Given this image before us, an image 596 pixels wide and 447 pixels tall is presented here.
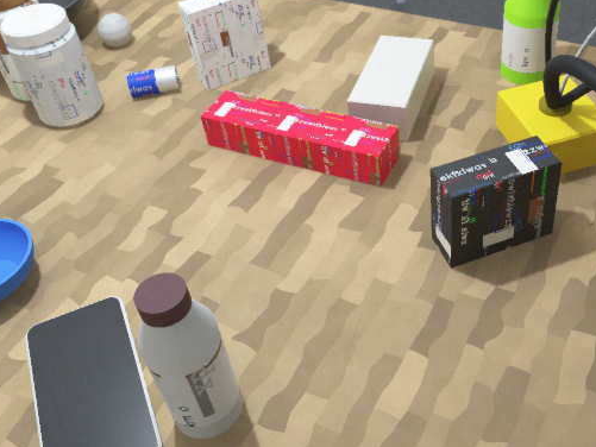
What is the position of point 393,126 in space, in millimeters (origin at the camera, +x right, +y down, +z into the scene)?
(85, -87, 644)

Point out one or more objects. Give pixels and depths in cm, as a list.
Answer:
- box [303, 137]: 65.0 cm
- ball [114, 30]: 85.2 cm

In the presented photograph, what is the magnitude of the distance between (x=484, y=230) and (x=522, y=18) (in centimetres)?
24.7

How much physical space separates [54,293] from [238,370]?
179mm

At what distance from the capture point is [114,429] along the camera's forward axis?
0.500 metres

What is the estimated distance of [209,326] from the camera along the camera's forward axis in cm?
44.4

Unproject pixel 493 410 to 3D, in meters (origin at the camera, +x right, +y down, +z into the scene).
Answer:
(0.129, 0.124, 0.474)

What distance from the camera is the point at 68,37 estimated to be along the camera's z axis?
2.360ft

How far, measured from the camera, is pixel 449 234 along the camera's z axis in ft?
1.778

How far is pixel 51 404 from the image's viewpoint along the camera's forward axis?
52.2cm

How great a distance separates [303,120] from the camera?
2.191 ft

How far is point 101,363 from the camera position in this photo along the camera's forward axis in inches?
21.30

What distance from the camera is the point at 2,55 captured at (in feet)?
2.530
